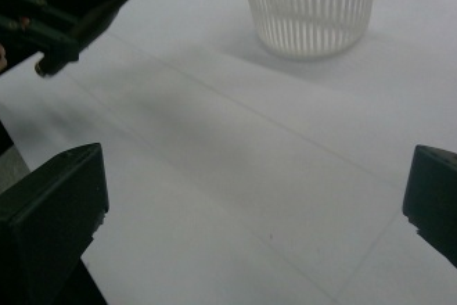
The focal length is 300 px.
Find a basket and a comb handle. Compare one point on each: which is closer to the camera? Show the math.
Basket: at (310, 10), depth ≈ 27.6 cm
Comb handle: at (96, 20), depth ≈ 24.5 cm
Compare the depths: 24.5 < 27.6
Answer: comb handle
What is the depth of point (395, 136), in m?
0.242
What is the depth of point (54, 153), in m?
0.341
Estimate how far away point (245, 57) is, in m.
0.356
